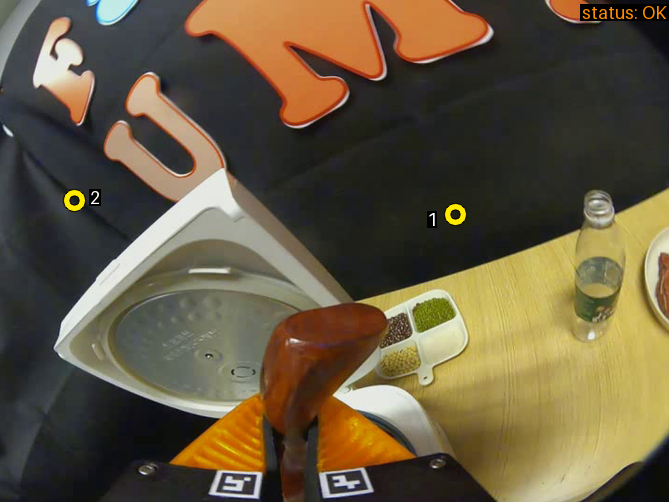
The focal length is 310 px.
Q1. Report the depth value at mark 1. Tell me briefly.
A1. The estimated depth of mark 1 from the camera is 0.484 m.

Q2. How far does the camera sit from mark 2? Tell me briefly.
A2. From where the picture was taken, mark 2 is about 0.600 m away.

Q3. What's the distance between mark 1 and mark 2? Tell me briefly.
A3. Mark 1 and mark 2 are 0.936 m apart.

